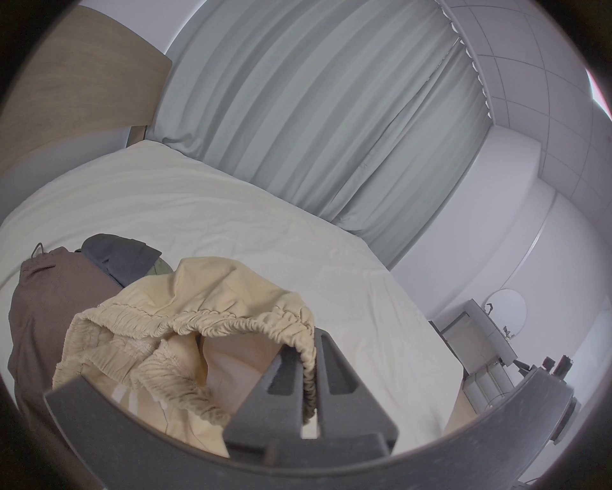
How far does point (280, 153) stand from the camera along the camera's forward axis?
99.5cm

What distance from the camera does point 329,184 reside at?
1.26 m

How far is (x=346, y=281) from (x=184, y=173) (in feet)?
2.85

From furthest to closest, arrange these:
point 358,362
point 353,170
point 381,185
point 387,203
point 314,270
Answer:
point 387,203 > point 381,185 > point 353,170 > point 314,270 > point 358,362

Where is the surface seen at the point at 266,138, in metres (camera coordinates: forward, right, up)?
(0.909, -0.245, 0.665)

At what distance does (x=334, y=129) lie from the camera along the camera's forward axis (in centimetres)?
96.4

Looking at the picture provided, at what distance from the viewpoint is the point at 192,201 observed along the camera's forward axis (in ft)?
1.61

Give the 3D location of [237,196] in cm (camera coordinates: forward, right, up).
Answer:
(74.8, -33.3, 23.6)

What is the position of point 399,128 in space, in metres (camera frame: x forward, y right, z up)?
(0.998, 0.714, 0.894)

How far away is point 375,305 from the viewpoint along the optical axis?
66.6cm

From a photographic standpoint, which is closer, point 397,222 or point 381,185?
point 381,185

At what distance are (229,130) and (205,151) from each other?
0.20m

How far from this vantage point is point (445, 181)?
147.6cm

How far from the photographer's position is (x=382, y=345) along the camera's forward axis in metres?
0.46

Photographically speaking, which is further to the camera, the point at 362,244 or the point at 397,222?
the point at 397,222

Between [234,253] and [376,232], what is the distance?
1578 mm

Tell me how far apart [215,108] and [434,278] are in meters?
2.60

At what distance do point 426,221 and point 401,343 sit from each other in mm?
1810

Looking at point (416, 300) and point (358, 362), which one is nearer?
point (358, 362)

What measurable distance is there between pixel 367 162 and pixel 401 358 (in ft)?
4.12

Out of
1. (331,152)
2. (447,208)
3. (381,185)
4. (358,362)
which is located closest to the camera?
(358,362)

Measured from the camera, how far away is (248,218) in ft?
2.09

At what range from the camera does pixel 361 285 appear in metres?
0.75
